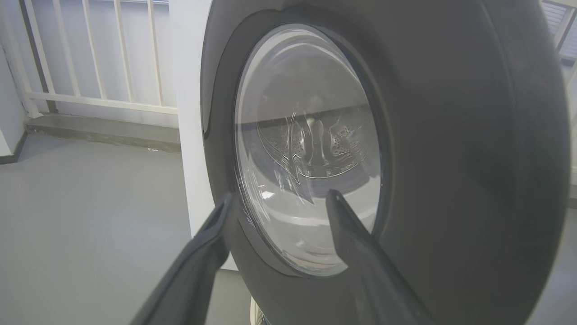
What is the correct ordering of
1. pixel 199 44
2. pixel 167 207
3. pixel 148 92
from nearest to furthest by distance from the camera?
pixel 199 44 → pixel 167 207 → pixel 148 92

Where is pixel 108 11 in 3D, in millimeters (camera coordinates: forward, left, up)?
(1007, 842, 679)

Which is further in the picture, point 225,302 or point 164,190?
point 164,190

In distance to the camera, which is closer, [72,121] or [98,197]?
[98,197]

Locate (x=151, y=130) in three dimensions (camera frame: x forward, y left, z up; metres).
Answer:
(1.333, 0.817, 0.153)

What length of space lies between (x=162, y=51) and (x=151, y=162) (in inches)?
22.35

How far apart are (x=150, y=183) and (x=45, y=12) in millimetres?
1001

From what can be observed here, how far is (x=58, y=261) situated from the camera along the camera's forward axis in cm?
59.5

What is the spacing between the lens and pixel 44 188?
0.864 m

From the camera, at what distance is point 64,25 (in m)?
1.024

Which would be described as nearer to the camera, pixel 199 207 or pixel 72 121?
pixel 199 207

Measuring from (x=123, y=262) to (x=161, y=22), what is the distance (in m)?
1.023

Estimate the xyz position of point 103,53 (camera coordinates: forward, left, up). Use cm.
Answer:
(109.0, 92.6, 51.6)

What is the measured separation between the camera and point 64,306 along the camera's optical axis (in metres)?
0.491

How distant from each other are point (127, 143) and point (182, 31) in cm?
118.2

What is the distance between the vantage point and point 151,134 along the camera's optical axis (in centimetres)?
129.9

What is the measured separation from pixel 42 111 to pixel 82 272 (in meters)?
1.219

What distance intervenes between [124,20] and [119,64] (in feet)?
0.696

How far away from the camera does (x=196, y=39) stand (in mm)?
366

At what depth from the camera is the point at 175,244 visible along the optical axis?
70.2 centimetres

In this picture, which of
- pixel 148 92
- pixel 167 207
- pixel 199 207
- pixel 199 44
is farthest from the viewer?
pixel 148 92

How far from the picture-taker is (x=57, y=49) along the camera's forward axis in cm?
107.4

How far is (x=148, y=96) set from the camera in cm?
119.1
